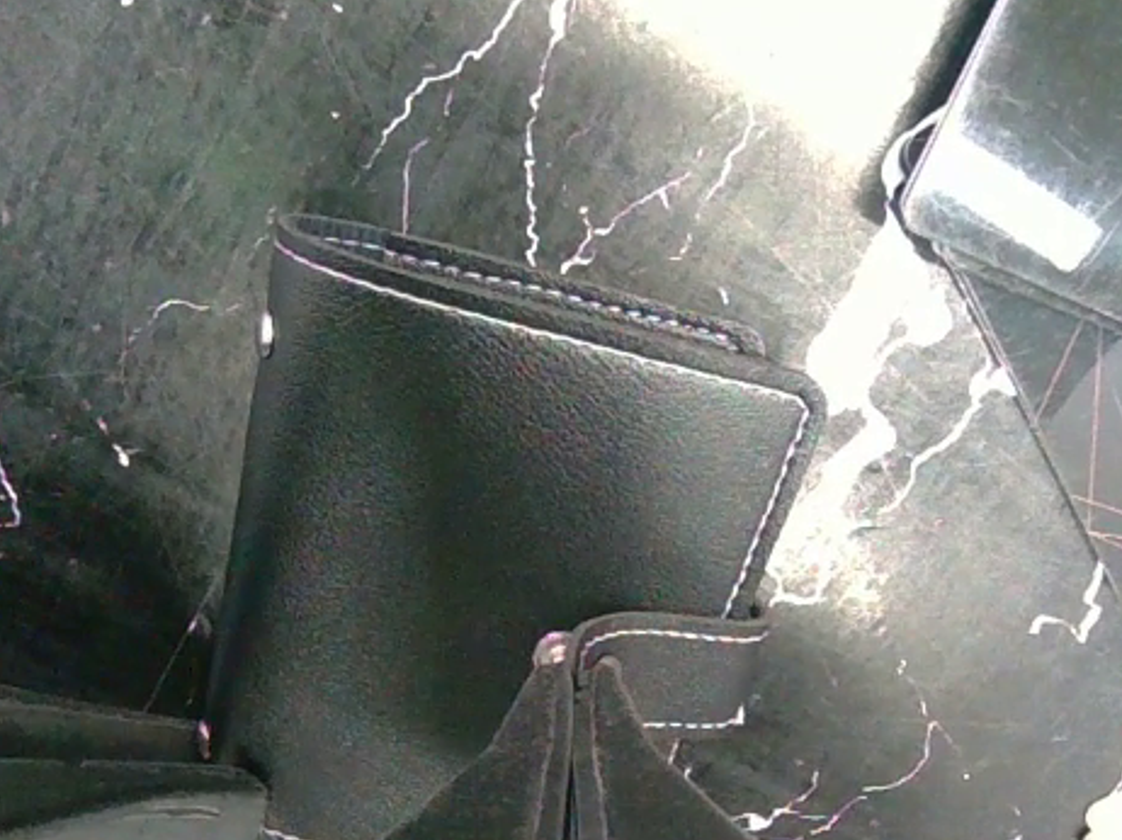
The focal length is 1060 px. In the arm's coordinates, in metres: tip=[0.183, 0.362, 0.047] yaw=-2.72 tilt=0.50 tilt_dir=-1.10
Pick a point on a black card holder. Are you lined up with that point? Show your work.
Black card holder: at (530, 438)
Spot straight below the gripper: (576, 642)
Offset right in the image ≈ -0.006 m
Offset up in the image ≈ 0.032 m
Image right, in the arm's axes = (cos(yaw), sin(yaw)) = (cos(-2.72), sin(-2.72)) = (-0.912, -0.409)
Image up, in the arm's axes = (-sin(yaw), cos(yaw)) = (0.409, -0.912)
Move = offset right · image right + offset up · image up = -0.006 · (-0.912, -0.409) + 0.032 · (0.409, -0.912) = (0.019, -0.027) m
Target = tip + move = (0.183, 0.362) + (0.019, -0.027) = (0.202, 0.335) m
Distance to move = √(0.019² + (-0.027)²) = 0.033 m
Lined up (within 0.02 m)? 0.033 ≥ 0.02, so no
